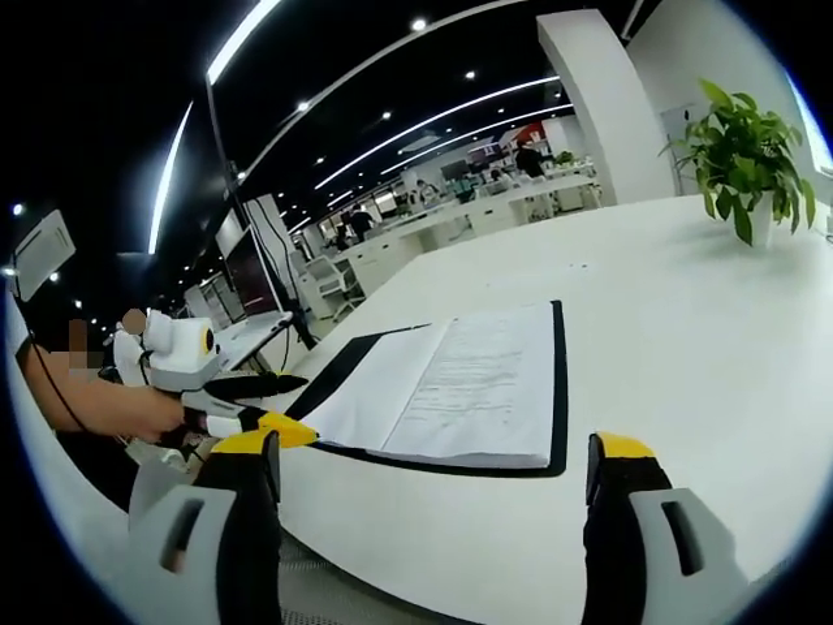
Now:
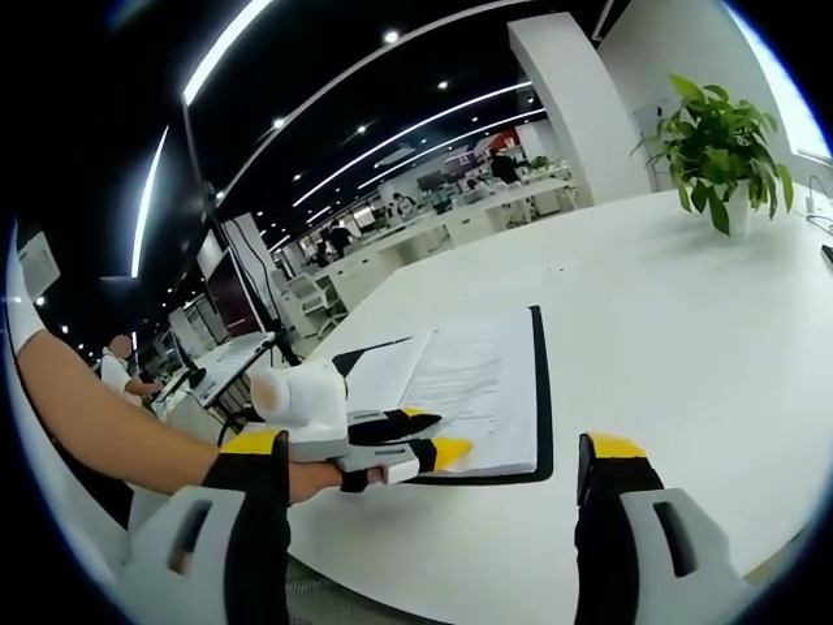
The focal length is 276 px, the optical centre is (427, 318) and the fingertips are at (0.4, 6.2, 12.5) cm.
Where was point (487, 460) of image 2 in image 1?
[501, 451]
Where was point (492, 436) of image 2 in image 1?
[507, 426]
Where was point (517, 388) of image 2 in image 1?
[535, 381]
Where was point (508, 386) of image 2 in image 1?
[526, 378]
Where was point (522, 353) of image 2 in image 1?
[542, 347]
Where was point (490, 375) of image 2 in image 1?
[508, 368]
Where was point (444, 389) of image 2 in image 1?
[462, 376]
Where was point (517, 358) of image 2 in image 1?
[536, 352]
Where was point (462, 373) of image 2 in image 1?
[481, 361]
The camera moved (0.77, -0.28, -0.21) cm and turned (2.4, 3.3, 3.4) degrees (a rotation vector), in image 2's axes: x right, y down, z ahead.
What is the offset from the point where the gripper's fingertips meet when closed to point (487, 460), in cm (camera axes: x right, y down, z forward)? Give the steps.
Same point in image 1: (501, 451)
Lens distortion: too large to triangulate
Depth by eye ~ 22.9 cm
Right of the camera ~ 5.6 cm
Down from the camera ~ 13.3 cm
Offset = (right, down, depth) - fingertips = (5.6, 13.3, 22.9) - (0.4, 6.2, 12.5) = (5.2, 7.1, 10.4) cm
Is that point where the fingertips would close? no
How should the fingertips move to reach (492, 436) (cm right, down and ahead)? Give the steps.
Same point in image 1: (507, 426)
Lens distortion: small
Corrected for the turn = (507, 426) rotated by (-2.4, -3.3, -3.4) degrees = (498, 433)
Parallax in x = 498 - 492 = 6 px, too small to triangulate
Depth by eye ~ 25.3 cm
Right of the camera ~ 6.6 cm
Down from the camera ~ 11.9 cm
Offset = (right, down, depth) - fingertips = (6.6, 11.9, 25.3) - (0.4, 6.2, 12.5) = (6.2, 5.7, 12.8) cm
Is that point where the fingertips would close? no
